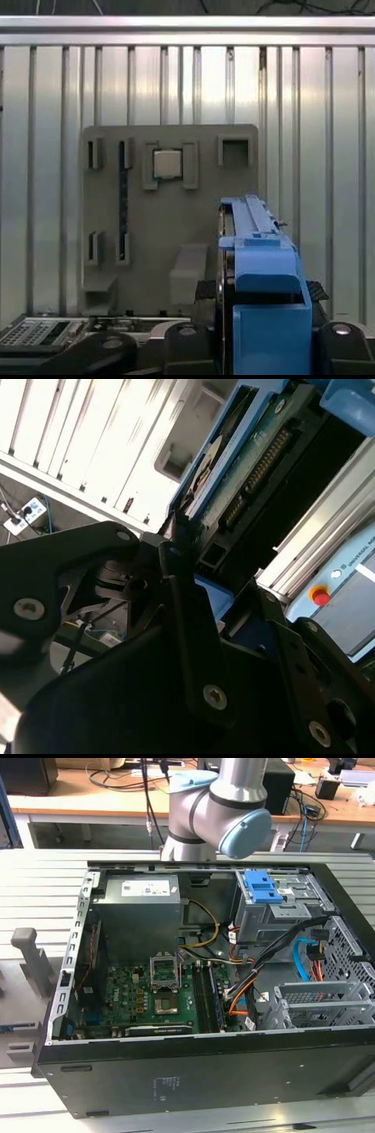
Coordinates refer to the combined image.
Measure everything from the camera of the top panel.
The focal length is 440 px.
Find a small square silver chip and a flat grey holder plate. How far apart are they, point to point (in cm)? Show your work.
Small square silver chip: pixel (167, 164), depth ≈ 50.9 cm
Flat grey holder plate: pixel (169, 216), depth ≈ 51.5 cm
Gap across the image ≈ 6.3 cm
Depth gap = 51.5 - 50.9 = 0.6 cm
Total distance = √(gap across the image² + depth gap²) = √(6.3² + 0.6²) = 6.3 cm
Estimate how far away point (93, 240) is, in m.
0.495
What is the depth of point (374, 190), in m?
0.529
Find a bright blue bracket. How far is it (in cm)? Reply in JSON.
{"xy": [268, 309], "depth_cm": 11.9}
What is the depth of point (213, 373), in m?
0.091
